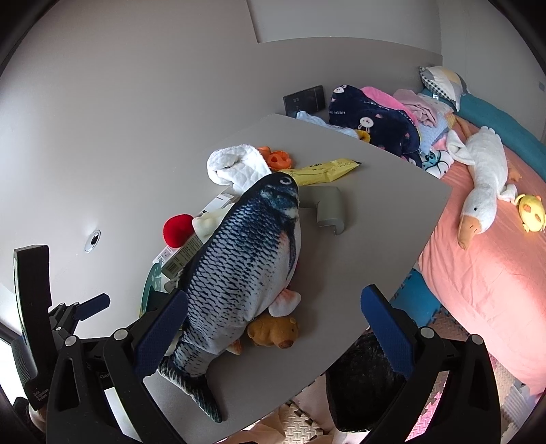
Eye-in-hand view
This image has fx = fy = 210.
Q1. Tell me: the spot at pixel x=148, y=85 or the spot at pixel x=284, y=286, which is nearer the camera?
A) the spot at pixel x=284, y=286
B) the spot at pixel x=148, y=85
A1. A) the spot at pixel x=284, y=286

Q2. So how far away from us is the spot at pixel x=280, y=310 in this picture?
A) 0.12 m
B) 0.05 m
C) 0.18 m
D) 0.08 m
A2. C) 0.18 m

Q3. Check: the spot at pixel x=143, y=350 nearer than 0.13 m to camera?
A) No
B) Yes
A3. B) Yes

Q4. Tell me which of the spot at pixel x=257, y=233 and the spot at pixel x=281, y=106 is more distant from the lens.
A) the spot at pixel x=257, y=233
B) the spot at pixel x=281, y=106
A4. B) the spot at pixel x=281, y=106

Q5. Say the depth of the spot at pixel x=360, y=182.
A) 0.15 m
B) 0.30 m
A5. B) 0.30 m

